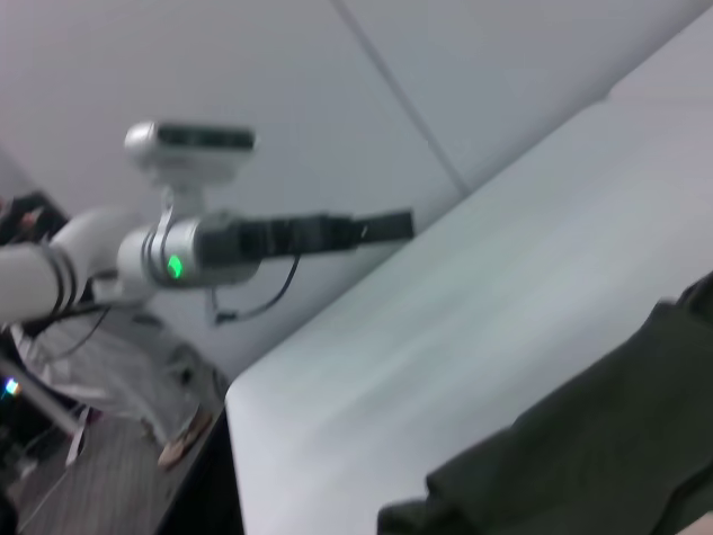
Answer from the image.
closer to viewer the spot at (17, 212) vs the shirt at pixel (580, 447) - the shirt at pixel (580, 447)
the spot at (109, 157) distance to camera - 0.77 meters
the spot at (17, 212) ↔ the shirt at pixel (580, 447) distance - 1.87 meters
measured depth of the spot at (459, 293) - 0.67 meters
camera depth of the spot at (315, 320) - 0.84 meters
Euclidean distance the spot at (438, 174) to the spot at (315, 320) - 0.24 meters
